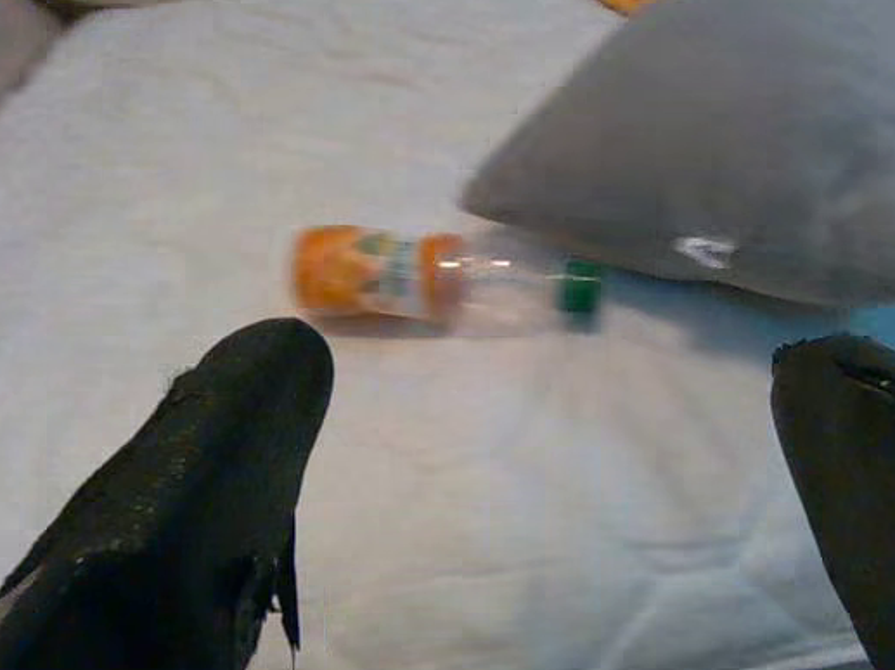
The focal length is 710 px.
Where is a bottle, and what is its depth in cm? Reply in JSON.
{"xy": [492, 283], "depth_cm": 42.0}
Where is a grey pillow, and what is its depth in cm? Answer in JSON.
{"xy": [776, 134], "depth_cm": 30.9}
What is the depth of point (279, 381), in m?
0.085
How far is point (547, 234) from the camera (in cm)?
41.3
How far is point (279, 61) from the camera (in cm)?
81.4
